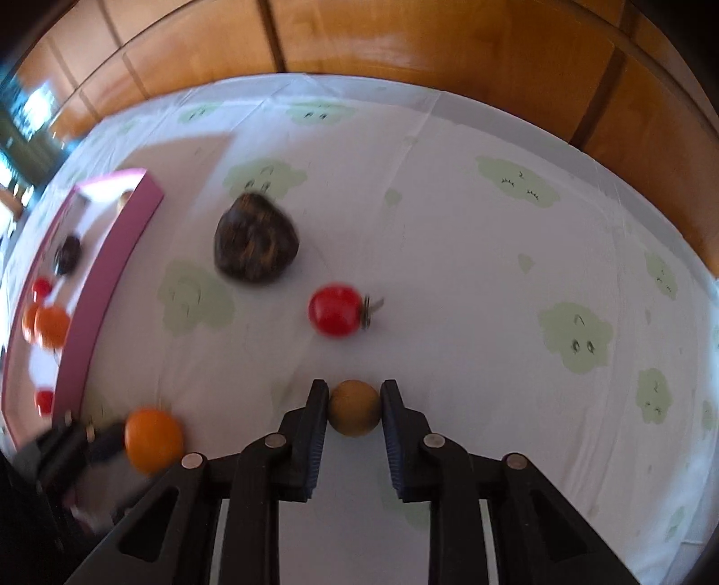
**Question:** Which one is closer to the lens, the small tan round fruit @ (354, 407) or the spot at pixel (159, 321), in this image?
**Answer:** The closer one is the small tan round fruit @ (354, 407).

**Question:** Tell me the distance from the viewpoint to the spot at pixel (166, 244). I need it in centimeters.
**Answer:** About 16.3 cm from the camera.

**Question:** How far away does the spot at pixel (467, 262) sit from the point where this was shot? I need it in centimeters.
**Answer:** About 14.5 cm from the camera.

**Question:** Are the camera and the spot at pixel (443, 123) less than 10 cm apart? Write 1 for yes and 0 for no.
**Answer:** 0

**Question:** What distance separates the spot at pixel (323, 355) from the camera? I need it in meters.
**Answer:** Roughly 0.133 m from the viewpoint.

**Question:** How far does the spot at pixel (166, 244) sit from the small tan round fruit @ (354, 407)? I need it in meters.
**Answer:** About 0.173 m.

